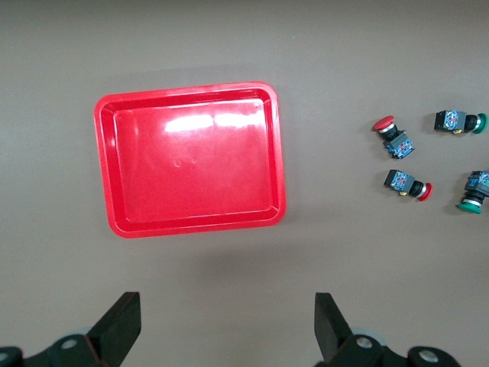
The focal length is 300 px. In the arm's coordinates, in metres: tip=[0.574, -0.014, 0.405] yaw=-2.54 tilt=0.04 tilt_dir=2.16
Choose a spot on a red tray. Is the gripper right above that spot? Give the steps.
Red tray: pixel (192, 168)
Where the gripper would land: (241, 192)
Error right in the picture ≈ -0.094 m
Error up in the picture ≈ 0.048 m
Picture right, in the arm's axes = (cos(yaw), sin(yaw)) = (cos(-2.54), sin(-2.54)) = (-0.824, -0.566)
Picture up, in the arm's axes = (-sin(yaw), cos(yaw)) = (0.566, -0.824)
Move = error right · picture right + error up · picture up = -0.094 · (-0.824, -0.566) + 0.048 · (0.566, -0.824) = (0.105, 0.014) m
New position = tip + move = (0.574, -0.014) + (0.105, 0.014) = (0.679, 0.000) m
Length of the move = √(0.105² + 0.014²) = 0.106 m
Lined up (within 0.02 m)? 0.106 ≥ 0.02, so no
